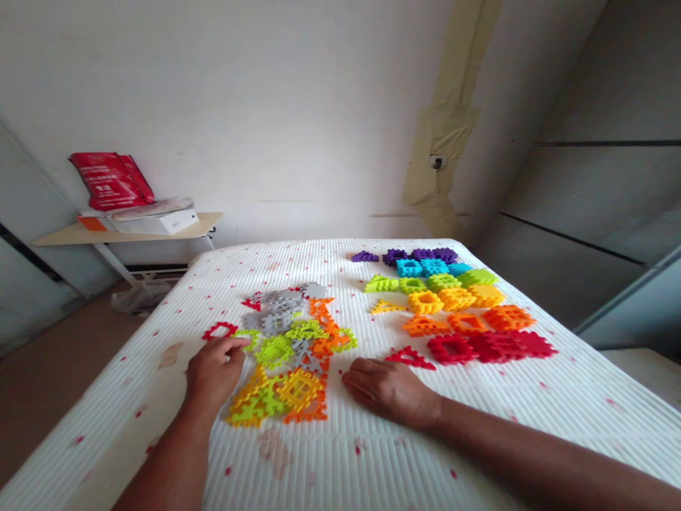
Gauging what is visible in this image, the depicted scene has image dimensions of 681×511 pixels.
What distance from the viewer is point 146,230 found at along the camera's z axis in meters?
1.023

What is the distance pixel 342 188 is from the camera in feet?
4.483

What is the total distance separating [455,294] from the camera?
463 millimetres

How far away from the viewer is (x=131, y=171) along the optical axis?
109.1 cm

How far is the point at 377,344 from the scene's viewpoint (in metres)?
0.403

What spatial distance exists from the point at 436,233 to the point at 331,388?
55.00 inches

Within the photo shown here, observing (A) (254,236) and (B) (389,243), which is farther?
(A) (254,236)

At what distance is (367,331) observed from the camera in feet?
1.401

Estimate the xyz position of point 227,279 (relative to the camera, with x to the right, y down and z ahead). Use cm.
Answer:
(-29.9, 8.5, 57.4)

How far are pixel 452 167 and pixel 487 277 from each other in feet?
3.402

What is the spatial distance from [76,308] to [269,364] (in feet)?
6.037

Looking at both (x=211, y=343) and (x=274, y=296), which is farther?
(x=274, y=296)

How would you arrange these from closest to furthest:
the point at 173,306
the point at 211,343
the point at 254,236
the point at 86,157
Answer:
the point at 211,343, the point at 173,306, the point at 86,157, the point at 254,236

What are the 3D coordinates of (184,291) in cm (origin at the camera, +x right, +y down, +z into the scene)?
(-38.6, 11.7, 53.0)

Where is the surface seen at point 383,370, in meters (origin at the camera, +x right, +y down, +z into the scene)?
(0.055, 0.201, 0.302)

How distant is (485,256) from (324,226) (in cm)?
102.0

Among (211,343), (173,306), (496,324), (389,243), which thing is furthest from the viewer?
(389,243)

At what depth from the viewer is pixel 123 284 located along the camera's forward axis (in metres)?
1.468

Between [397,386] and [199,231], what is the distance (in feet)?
3.888

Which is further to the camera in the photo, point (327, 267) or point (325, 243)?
point (325, 243)

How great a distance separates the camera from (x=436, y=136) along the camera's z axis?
1.100 meters

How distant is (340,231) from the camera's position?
150.3 cm

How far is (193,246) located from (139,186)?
0.528m
